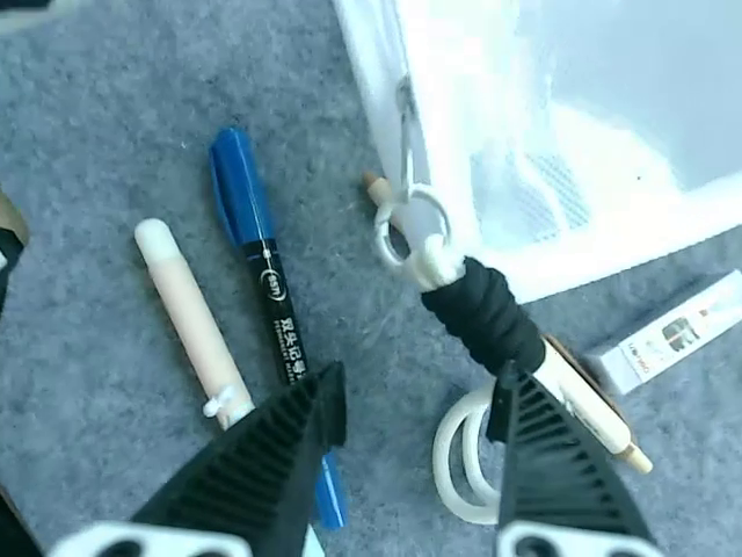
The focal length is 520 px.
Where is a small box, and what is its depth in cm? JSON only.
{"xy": [707, 310], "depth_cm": 18.0}
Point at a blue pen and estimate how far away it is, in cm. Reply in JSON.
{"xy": [238, 185], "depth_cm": 17.4}
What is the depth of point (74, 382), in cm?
17.4
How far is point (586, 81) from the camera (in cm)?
19.4
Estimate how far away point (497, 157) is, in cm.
18.6
